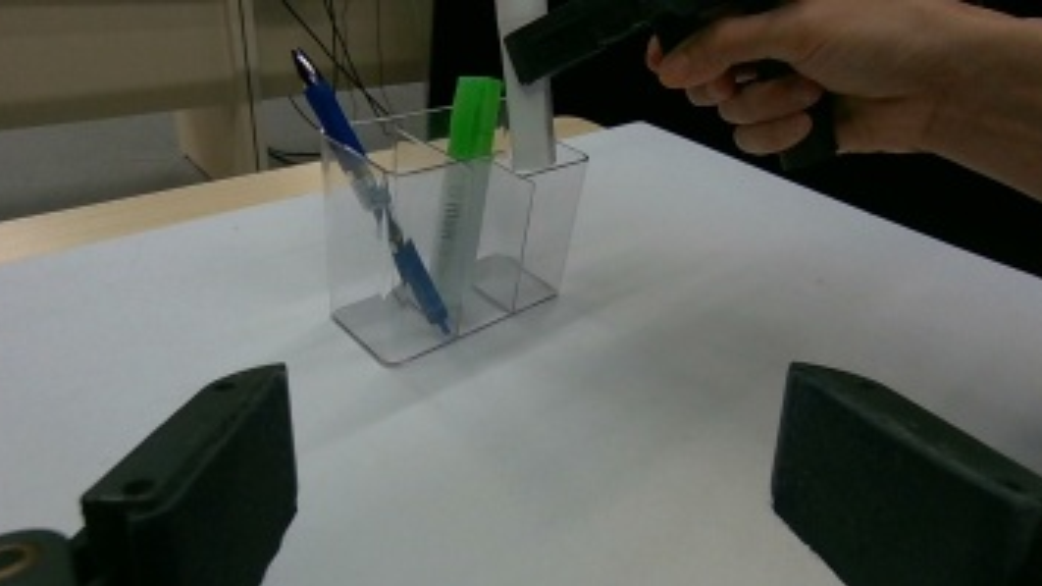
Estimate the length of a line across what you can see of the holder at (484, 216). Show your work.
Physical span ~ 13.1 cm
Edges: (329, 242), (573, 226)
Span in the image = sqrt((573 - 329)**2 + (242 - 226)**2) = 245 px
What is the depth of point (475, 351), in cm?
33.6
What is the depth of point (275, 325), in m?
0.336
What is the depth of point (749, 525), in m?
0.263
